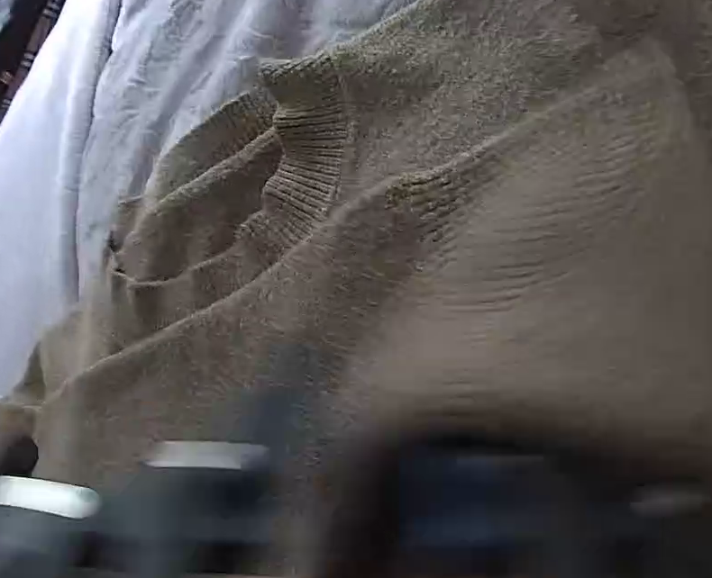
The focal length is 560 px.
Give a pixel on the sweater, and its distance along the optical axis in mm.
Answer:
(551, 271), 111 mm

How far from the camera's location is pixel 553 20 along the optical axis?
119mm

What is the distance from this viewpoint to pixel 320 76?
0.174 m

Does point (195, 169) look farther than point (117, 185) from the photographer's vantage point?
No

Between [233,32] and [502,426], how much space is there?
19.5 centimetres

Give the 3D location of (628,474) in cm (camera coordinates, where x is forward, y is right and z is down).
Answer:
(9.2, 5.1, 3.7)

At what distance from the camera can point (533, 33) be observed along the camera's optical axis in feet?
0.405

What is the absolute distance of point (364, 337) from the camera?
145 mm

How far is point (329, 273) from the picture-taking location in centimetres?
15.7

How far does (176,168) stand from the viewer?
0.219 m

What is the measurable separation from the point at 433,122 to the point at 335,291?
5.4 cm

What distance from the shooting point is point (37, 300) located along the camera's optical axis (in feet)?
1.138

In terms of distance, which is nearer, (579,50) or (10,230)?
(579,50)

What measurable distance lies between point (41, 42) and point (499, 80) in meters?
0.677

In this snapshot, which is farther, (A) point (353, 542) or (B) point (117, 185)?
(B) point (117, 185)

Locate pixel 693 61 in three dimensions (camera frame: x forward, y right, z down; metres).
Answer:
(0.099, 0.076, -0.048)

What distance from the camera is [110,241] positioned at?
0.258 meters

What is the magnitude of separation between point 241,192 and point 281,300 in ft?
0.167
